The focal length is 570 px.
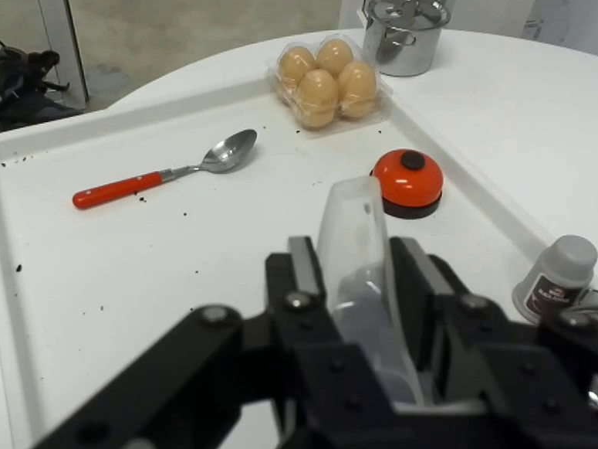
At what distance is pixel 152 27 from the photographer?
6.582 feet

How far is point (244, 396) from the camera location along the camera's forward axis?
12.1cm

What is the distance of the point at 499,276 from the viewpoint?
503 mm

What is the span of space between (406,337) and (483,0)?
121.9cm

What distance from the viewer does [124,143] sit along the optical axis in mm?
581

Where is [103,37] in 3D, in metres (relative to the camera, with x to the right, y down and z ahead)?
(-0.695, -0.664, 1.944)

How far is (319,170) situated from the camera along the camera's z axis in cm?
57.7

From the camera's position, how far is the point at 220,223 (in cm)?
52.2

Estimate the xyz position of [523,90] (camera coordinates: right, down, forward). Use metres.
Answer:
(0.264, -0.159, 0.697)

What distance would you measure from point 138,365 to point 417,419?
0.05m

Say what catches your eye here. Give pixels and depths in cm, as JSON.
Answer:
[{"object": "orange-and-black dome", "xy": [408, 180], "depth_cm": 51.8}, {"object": "spoon", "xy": [227, 153], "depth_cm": 56.0}, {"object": "white tray", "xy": [122, 260], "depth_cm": 48.6}, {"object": "grey shaker", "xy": [559, 277], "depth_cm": 43.2}, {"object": "container", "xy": [356, 229], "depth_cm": 19.2}]

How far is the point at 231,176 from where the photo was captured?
0.56m

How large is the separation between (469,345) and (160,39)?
2045 mm

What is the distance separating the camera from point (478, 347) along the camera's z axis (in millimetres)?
115

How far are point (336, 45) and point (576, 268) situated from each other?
0.32 m

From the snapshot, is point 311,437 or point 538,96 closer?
point 311,437

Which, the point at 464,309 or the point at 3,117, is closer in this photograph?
the point at 464,309

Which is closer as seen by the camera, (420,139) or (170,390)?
(170,390)
